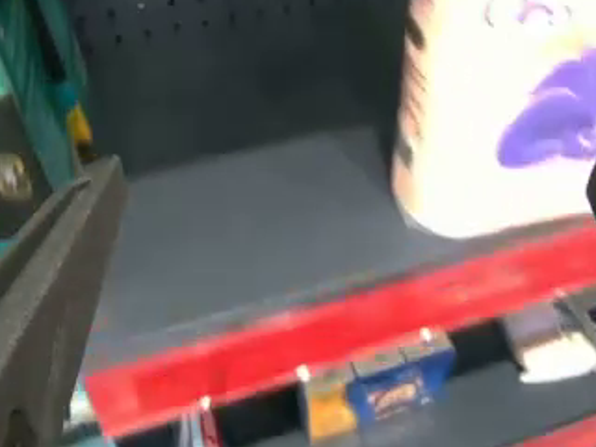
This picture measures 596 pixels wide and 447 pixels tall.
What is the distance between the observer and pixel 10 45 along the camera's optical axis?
260mm

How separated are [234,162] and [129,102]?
0.114m

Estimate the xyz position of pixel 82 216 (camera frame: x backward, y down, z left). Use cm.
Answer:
(-11.3, -0.1, 4.0)

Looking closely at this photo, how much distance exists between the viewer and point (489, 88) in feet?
0.955

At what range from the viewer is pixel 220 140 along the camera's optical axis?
447 millimetres

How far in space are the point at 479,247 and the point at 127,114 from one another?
281 millimetres

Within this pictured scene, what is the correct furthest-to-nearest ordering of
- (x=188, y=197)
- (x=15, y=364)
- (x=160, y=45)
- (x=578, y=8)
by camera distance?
(x=160, y=45), (x=188, y=197), (x=578, y=8), (x=15, y=364)

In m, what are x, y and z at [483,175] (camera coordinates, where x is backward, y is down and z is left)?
(-0.334, -0.027, -0.103)

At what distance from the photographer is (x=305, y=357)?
1.157 feet

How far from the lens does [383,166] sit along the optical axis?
42.0 centimetres

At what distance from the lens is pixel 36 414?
92mm

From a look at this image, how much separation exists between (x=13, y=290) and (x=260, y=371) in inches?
10.36

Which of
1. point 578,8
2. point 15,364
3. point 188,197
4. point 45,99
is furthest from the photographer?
point 188,197

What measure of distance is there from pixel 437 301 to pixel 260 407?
0.437 m

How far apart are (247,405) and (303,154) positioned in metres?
0.417

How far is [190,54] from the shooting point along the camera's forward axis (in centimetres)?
52.0

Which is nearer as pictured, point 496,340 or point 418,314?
point 418,314

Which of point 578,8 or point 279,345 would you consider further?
point 279,345

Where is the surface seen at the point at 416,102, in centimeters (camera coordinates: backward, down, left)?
(-32.5, -6.5, -6.4)

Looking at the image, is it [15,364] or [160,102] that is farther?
[160,102]

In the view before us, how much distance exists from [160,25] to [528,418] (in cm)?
59.2

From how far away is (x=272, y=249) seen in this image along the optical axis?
1.228 ft

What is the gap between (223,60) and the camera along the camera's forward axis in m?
0.514
